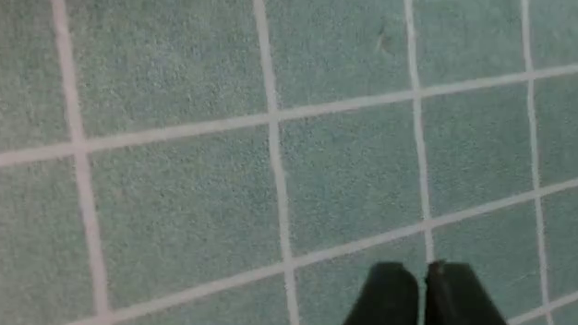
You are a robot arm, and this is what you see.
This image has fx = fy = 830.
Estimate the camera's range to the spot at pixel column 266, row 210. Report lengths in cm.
Roughly 21.8 centimetres

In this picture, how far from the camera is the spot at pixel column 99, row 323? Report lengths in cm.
Roughly 20.0 centimetres

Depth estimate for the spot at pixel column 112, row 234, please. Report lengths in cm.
Roughly 19.9 centimetres

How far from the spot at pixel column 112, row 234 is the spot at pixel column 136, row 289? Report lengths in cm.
Roughly 1.5 centimetres

